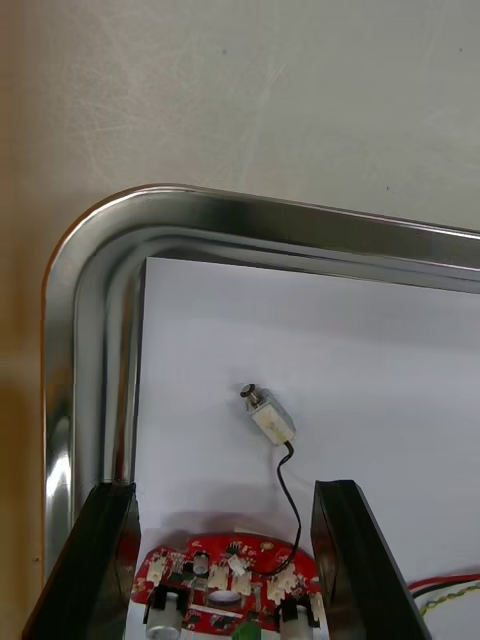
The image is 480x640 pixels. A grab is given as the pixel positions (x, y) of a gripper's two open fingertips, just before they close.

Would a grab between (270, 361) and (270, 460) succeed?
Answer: No

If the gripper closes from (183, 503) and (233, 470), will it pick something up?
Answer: No

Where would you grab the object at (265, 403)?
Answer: [[241, 439], [309, 398]]

